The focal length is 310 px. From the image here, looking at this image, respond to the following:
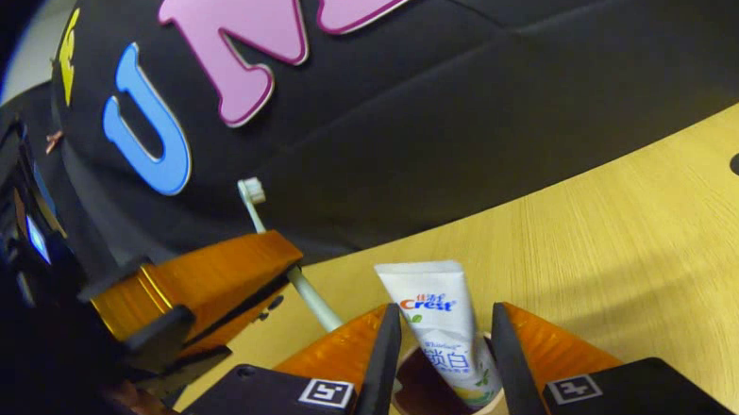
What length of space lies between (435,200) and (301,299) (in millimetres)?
391

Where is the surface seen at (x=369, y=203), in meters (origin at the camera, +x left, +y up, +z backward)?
(0.000, 0.007, -0.489)

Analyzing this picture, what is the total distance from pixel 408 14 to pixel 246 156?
34.8 cm

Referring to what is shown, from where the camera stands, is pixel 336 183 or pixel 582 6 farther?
pixel 336 183

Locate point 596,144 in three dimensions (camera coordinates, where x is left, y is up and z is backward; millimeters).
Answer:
(-284, 85, -296)

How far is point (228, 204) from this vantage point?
1.935 feet

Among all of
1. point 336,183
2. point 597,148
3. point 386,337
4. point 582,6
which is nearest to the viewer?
point 386,337

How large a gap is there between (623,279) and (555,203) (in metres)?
0.174

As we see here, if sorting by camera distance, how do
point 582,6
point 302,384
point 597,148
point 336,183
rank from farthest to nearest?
point 336,183 → point 597,148 → point 582,6 → point 302,384

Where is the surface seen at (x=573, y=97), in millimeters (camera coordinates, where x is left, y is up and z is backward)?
(-228, 140, -264)

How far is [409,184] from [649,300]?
1.142 ft

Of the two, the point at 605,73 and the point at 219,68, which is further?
the point at 219,68

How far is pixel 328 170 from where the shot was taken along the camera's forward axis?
1.472 ft

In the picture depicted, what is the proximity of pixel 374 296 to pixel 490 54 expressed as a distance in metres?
0.408

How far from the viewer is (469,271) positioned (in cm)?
35.0

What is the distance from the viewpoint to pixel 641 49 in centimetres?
18.7

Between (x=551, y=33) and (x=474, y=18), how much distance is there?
0.283 feet

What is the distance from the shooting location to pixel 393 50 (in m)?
0.289

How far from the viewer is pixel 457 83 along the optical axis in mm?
298

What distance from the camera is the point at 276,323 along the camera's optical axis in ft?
1.945

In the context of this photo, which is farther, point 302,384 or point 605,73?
point 605,73

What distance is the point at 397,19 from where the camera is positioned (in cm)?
26.1

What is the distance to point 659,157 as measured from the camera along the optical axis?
0.236 metres
